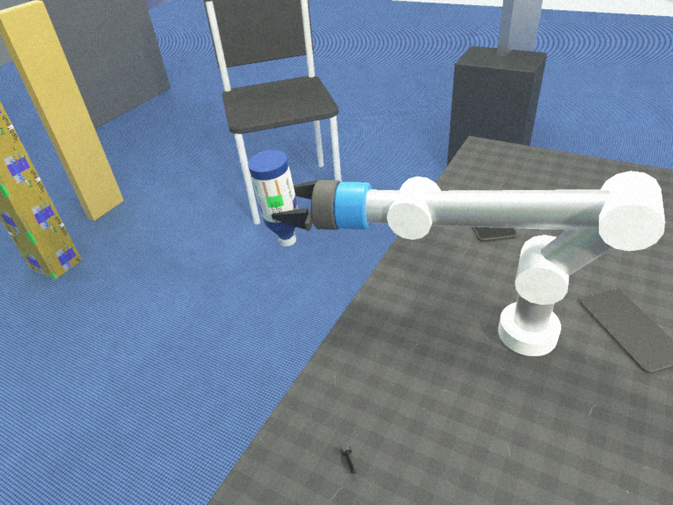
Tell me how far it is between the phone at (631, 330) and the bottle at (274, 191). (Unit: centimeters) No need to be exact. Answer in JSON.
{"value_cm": 58}
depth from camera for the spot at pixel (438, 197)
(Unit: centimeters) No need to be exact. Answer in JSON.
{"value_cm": 72}
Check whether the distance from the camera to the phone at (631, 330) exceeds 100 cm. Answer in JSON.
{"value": false}
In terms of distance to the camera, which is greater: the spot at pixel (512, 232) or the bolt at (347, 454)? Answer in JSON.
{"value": "spot at pixel (512, 232)"}
